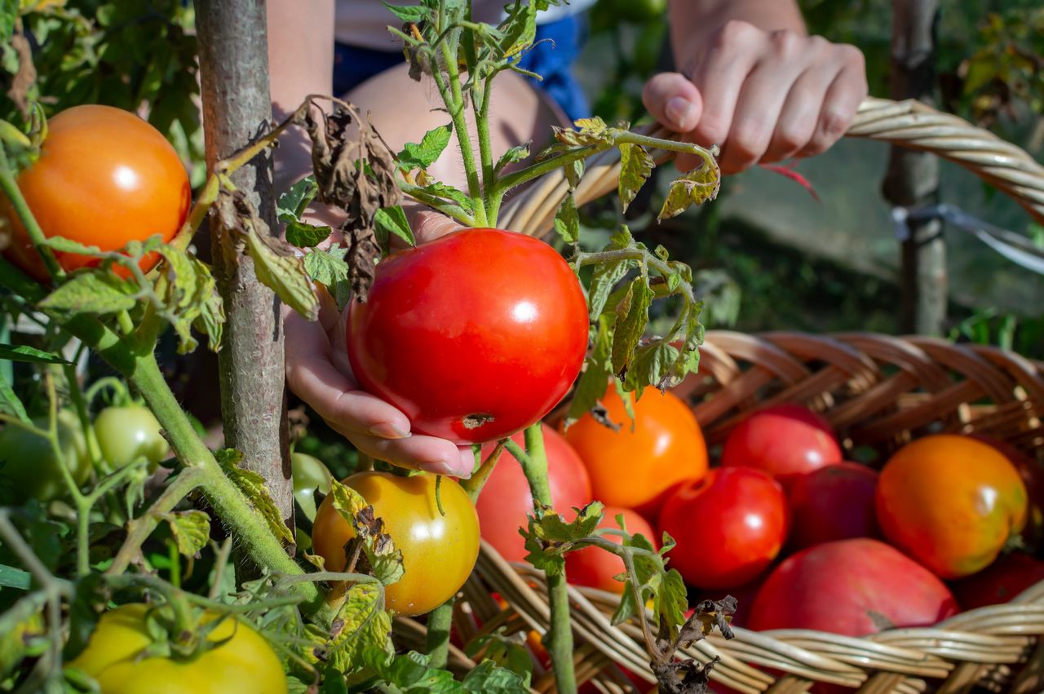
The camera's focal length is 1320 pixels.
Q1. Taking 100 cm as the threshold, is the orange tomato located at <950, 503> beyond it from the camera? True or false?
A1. False.

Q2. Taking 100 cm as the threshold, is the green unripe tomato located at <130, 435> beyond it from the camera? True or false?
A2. False.

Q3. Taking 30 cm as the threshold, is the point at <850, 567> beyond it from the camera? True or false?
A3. True.

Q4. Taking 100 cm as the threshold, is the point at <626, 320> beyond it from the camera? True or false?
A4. False.

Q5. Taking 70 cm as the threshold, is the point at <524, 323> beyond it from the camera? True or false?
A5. False.

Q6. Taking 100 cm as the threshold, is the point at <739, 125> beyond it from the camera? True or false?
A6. False.

